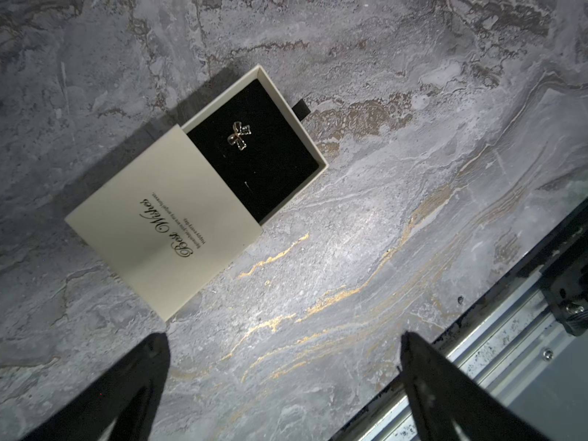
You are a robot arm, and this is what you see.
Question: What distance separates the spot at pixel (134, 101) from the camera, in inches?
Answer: Approximately 6.3 inches.

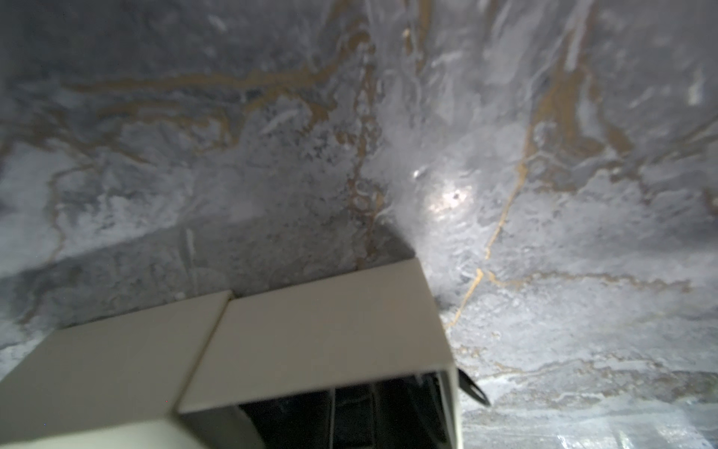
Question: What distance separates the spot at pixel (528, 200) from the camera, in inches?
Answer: Approximately 2.7 inches.

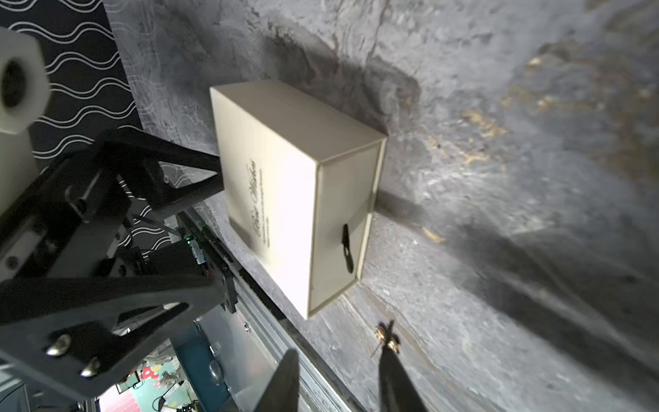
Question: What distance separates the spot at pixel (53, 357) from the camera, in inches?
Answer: Approximately 5.2 inches.

